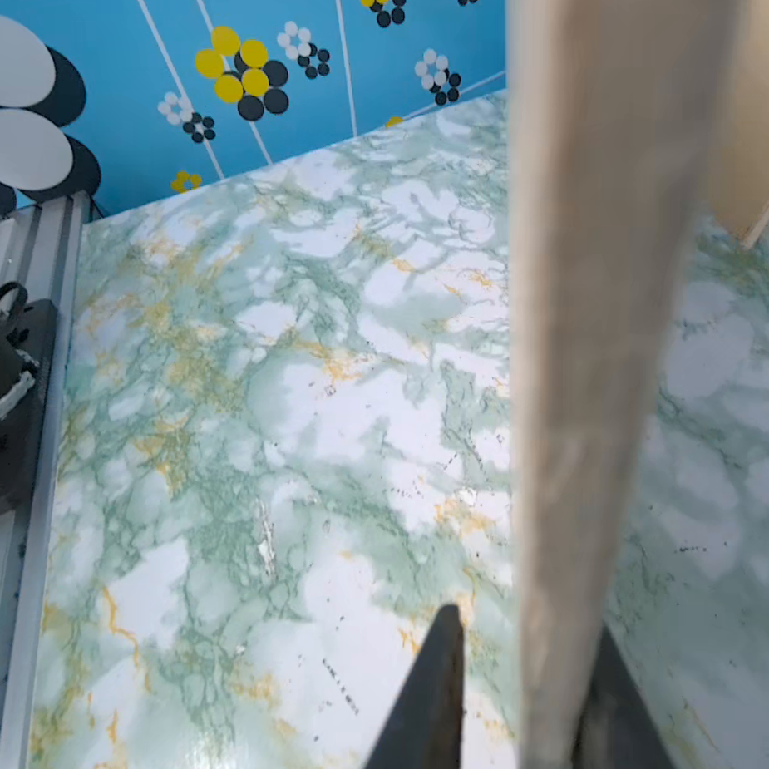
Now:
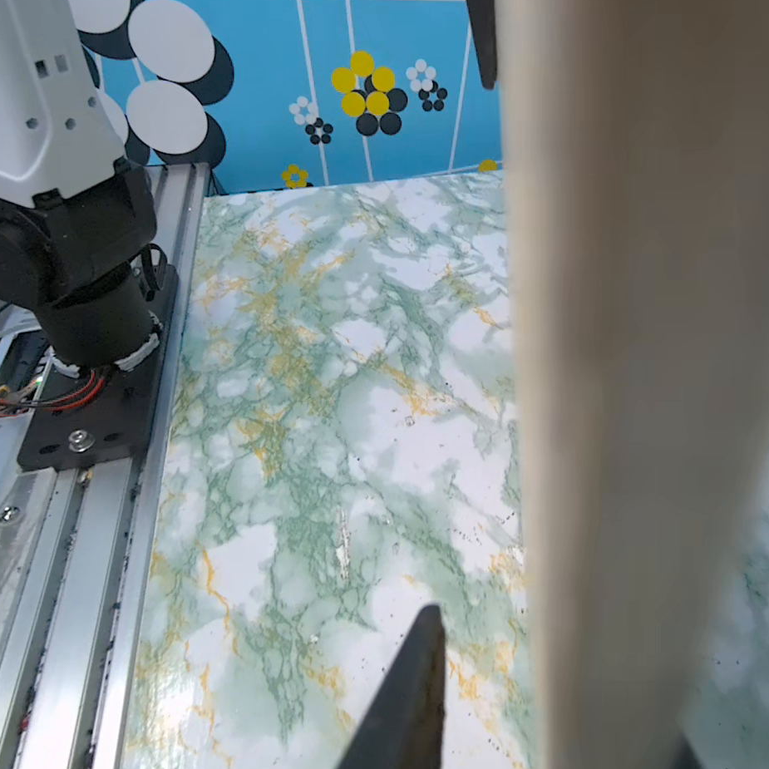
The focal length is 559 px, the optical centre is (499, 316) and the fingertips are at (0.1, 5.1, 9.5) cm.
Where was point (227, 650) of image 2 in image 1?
[138, 690]
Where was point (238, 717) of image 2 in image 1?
[156, 761]
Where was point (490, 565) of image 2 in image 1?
[435, 516]
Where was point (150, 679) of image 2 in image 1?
[48, 748]
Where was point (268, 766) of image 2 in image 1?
out of view
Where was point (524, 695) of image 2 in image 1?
[490, 644]
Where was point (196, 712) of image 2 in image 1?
out of view
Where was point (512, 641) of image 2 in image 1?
[469, 589]
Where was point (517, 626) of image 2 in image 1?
[473, 572]
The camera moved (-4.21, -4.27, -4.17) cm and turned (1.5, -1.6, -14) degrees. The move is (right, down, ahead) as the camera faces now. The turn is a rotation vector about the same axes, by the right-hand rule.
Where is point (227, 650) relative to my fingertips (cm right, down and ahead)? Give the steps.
In image 1: (138, 690)
Lens distortion: small
With the camera's turn undone = (138, 690) rotated by (-1.5, 1.6, 14) degrees = (74, 607)
Disparity in x = 74 - 227 = -153 px
Pixels from centre = 74 - 499 = -425 px
Depth = (focal length * move right - pixels from centre * move ahead) / disparity = (559 * (-4.21) - (-425) * (-4.17)) / (-153) = (-2353.39 - 1772.25) / (-153) = -4125.64 / (-153) = 27.0 cm
Right of the camera ~ -13.2 cm
Down from the camera ~ 15.2 cm
Offset = (right, down, depth) - fingertips = (-13.2, 15.2, 27.0) - (0.1, 5.1, 9.5) = (-13.3, 10.1, 17.5) cm
Would closing now pinch that exact spot? no
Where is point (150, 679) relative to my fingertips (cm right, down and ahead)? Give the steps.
In image 1: (48, 748)
Lens distortion: small
With the camera's turn undone = (48, 748) rotated by (-1.5, 1.6, 14) degrees = (-26, 640)
Disparity in x = -26 - 150 = -176 px
Pixels from centre = -26 - 499 = -525 px
Depth = (focal length * move right - pixels from centre * move ahead) / disparity = (559 * (-4.21) - (-525) * (-4.17)) / (-176) = (-2353.39 - 2189.25) / (-176) = -4542.64 / (-176) = 25.8 cm
Right of the camera ~ -16.2 cm
Down from the camera ~ 15.7 cm
Offset = (right, down, depth) - fingertips = (-16.2, 15.7, 25.8) - (0.1, 5.1, 9.5) = (-16.3, 10.6, 16.3) cm
Would closing now pinch that exact spot? no
